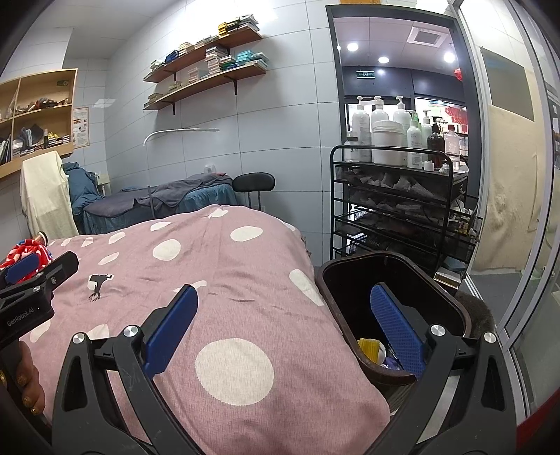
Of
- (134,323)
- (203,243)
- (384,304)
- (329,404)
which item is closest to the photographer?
(384,304)

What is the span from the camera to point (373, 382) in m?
0.195

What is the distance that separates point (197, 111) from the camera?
1513 mm

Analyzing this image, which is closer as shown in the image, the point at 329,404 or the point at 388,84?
the point at 329,404

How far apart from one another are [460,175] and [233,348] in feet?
2.406

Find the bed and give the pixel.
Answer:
[210,280]

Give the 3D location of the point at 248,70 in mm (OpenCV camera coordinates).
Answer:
(-241, -1049, 1169)

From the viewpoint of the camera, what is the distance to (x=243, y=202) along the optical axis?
5.100 ft

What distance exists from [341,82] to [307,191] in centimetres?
78.4

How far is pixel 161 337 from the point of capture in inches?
2.68

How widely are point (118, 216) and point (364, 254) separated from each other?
4.983 feet

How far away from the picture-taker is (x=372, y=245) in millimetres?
763

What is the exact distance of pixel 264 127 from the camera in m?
1.395

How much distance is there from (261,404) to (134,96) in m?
2.804

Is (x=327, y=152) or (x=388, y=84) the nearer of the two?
(x=327, y=152)

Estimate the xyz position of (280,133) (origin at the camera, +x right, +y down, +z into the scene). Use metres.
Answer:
(-0.024, -0.629, 1.375)

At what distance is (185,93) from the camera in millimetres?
1399

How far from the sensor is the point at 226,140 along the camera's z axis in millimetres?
1526
